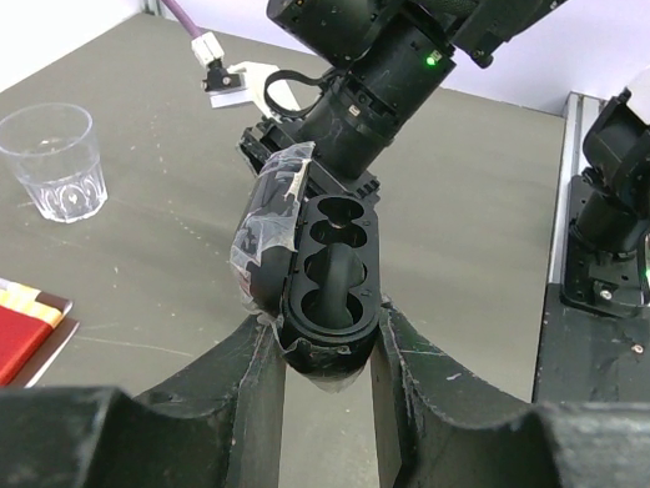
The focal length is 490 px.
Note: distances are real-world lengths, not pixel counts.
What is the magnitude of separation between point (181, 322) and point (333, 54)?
0.251 meters

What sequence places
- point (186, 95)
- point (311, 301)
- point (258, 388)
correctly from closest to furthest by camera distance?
point (258, 388) → point (311, 301) → point (186, 95)

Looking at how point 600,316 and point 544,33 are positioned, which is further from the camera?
point 544,33

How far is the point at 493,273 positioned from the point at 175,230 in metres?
0.314

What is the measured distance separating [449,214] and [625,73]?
1.262 ft

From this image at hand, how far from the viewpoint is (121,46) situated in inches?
29.14

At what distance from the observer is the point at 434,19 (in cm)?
28.8

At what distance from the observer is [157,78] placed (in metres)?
0.684

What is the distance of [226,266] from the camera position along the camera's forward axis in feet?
1.496

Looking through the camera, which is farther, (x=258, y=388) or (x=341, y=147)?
(x=341, y=147)

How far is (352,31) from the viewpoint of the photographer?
27.7 centimetres

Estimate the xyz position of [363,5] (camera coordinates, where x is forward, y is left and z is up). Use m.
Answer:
(0.271, -0.022, 0.133)

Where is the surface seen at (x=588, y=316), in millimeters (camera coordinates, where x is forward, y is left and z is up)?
(437, -238, -65)

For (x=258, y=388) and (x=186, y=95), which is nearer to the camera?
(x=258, y=388)

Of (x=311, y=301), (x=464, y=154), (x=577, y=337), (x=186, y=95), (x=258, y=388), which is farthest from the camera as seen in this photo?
(x=186, y=95)

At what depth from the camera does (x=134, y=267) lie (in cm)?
44.8

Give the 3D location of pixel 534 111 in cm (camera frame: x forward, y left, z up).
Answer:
(67.9, -29.4, 18.5)

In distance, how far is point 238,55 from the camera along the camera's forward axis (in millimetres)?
745

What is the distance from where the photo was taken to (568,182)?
57.2 centimetres

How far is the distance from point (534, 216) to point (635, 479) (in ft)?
1.782

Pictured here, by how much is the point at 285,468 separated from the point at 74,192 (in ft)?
1.054

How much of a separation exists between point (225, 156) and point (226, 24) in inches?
15.65

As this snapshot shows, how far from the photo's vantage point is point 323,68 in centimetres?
73.1
